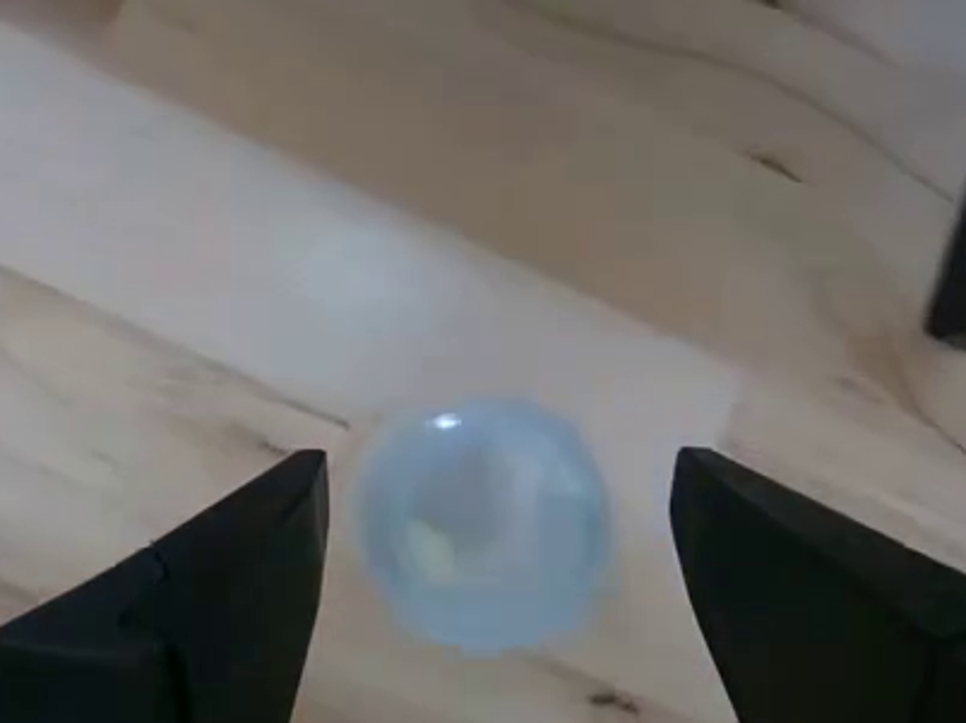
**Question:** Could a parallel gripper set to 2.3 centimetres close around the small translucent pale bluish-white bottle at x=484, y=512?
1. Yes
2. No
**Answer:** 2

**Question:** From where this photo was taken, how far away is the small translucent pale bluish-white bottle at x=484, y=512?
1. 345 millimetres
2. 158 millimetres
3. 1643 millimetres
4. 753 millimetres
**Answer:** 2

